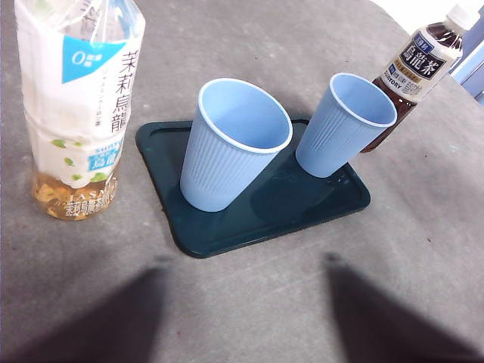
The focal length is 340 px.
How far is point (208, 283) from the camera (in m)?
0.300
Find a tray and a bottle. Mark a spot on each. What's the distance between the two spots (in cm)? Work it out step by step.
Tray: pixel (286, 200), depth: about 38.9 cm
Bottle: pixel (427, 57), depth: about 38.2 cm
Difference across the image: about 22.3 cm
Depth difference = 38.9 - 38.2 = 0.7 cm
Total distance = sqrt(difference across the image^2 + depth difference^2) = sqrt(22.3^2 + 0.7^2) = 22.3 cm
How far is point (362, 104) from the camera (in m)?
0.409
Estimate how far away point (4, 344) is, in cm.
22.1
